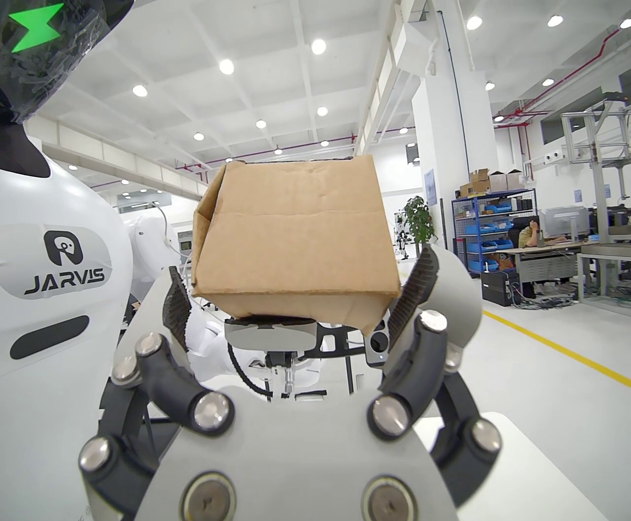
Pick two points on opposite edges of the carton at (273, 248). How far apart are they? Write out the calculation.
Real span ≈ 8.2 cm
Edges: (192, 252), (391, 244)
Span in the image = √((391 − 192)² + (252 − 244)²) = 199 px
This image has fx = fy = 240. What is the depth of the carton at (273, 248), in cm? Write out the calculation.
Distance from the camera = focal length × real span ÷ span in the image = 240 × 8.2 ÷ 199 = 9.9 cm
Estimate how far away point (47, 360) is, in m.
0.198
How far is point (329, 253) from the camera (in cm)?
9.2
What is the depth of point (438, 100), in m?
3.832
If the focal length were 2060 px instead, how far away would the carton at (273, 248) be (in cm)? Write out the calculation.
Distance from the camera = focal length × real span ÷ span in the image = 2060 × 8.2 ÷ 199 = 84.9 cm
